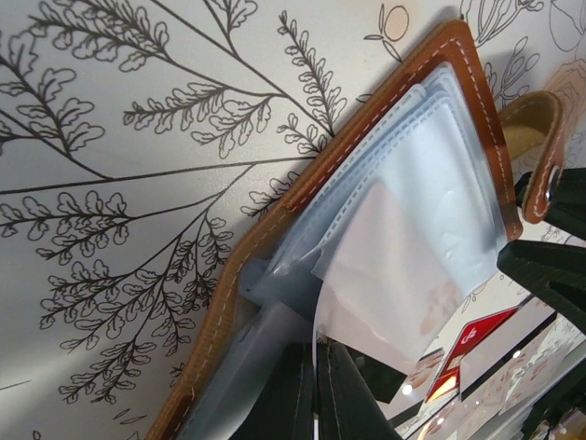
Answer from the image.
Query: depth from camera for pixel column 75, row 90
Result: 6 cm
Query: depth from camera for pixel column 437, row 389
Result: 21 cm
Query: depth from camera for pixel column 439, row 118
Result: 10 cm
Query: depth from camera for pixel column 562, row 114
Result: 11 cm
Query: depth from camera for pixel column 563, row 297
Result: 13 cm
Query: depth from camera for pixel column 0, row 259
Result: 7 cm
